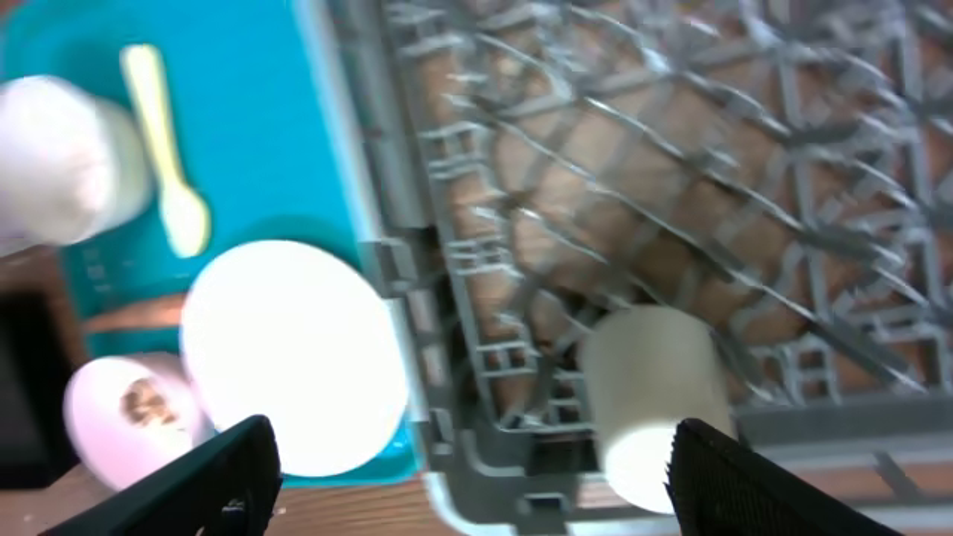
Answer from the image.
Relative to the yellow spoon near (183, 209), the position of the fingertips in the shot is lower.
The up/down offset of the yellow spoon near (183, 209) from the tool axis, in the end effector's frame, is 0.042 m down.
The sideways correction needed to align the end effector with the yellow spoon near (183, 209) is 0.223 m left.
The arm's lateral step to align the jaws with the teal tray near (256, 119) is 0.159 m left.
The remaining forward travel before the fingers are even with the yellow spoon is 0.279 m.
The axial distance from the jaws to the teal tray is 0.289 m.
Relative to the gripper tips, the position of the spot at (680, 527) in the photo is lower.
